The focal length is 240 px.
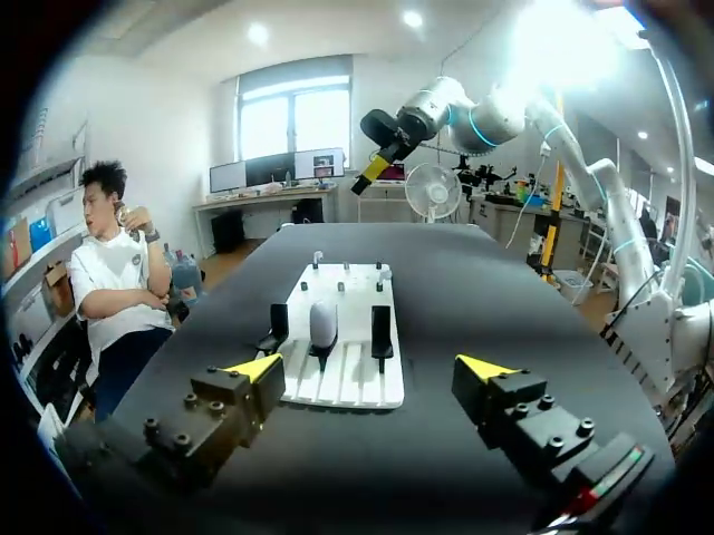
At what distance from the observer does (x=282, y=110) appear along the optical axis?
2.385 m

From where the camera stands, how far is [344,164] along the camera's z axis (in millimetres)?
2421

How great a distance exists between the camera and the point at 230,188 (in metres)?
2.375

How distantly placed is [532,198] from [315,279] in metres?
2.080

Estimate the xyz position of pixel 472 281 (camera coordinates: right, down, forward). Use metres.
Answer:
(0.192, 0.016, 0.400)

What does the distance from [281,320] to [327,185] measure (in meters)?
2.228

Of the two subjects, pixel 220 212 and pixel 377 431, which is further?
pixel 220 212

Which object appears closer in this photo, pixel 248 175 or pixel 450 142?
pixel 248 175

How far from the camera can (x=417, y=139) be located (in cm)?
38.6

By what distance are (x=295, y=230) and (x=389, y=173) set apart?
6.600ft

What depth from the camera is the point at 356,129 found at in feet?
8.211

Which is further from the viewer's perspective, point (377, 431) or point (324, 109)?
point (324, 109)

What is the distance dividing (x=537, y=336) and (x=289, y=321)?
0.338m

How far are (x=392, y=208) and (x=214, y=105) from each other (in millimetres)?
2872

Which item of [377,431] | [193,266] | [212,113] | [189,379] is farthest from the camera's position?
[212,113]

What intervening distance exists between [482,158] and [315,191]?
214.9 centimetres

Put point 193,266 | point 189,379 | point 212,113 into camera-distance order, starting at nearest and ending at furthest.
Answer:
point 189,379
point 193,266
point 212,113

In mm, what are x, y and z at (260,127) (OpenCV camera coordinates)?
(-1430, -1942, 2465)

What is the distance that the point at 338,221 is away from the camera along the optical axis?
274.9 centimetres

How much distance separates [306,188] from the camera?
2198 millimetres

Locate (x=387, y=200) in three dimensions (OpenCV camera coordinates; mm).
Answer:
(212, -762, 2378)

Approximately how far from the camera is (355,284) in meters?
0.381

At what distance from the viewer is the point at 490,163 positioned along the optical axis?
2527mm
